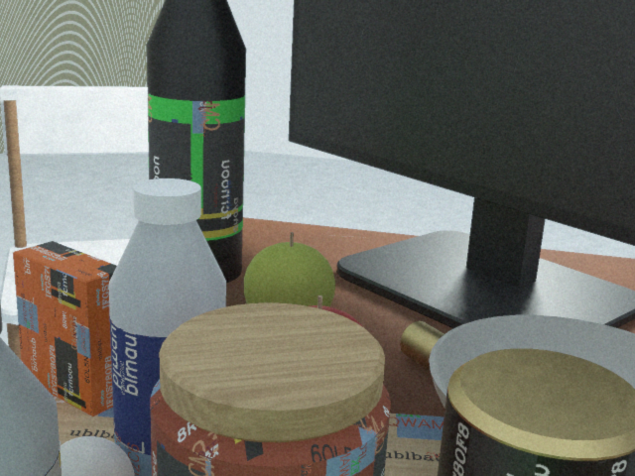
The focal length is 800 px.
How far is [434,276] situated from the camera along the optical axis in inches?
26.38

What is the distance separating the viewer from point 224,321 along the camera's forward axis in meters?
0.303

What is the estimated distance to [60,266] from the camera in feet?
1.483

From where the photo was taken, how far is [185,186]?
36.7 cm

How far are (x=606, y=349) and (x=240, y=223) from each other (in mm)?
306

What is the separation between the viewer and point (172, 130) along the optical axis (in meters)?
0.609

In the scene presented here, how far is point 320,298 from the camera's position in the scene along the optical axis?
0.456m

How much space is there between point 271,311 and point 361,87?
0.455 meters

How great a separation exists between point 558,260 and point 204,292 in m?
0.477

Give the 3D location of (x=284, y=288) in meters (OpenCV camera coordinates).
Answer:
(-0.023, 0.034, 0.549)

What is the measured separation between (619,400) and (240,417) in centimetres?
13.8

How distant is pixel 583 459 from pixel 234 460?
4.44 inches

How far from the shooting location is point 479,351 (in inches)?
19.25

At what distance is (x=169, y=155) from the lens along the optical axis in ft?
2.020

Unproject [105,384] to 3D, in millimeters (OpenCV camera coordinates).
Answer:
(-121, 84, 463)

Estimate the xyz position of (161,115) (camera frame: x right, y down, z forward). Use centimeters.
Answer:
(-11.8, -9.2, 61.0)

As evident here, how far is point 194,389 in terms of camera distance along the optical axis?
25.7 cm

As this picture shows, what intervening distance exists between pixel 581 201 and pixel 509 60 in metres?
0.121
